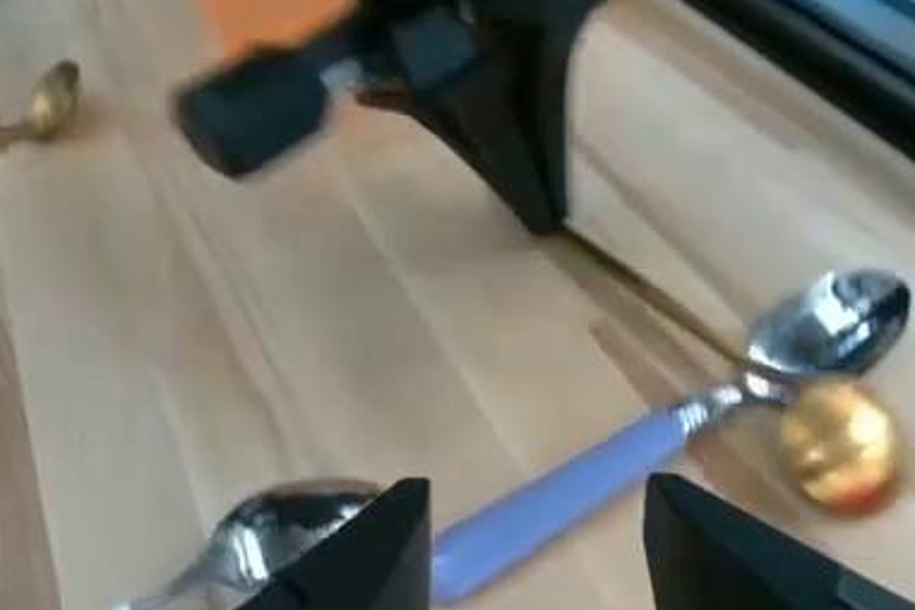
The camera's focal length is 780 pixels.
- fingertips to the gold spoon at pixel <56, 94>: Left: 20.0 cm, then up: 5.2 cm, then forward: 28.1 cm
- axial distance tip to the purple-blue-handled spoon at pixel <829, 330>: 12.5 cm
- the purple-blue-handled spoon at pixel <829, 330> left-right relation to gripper: Right
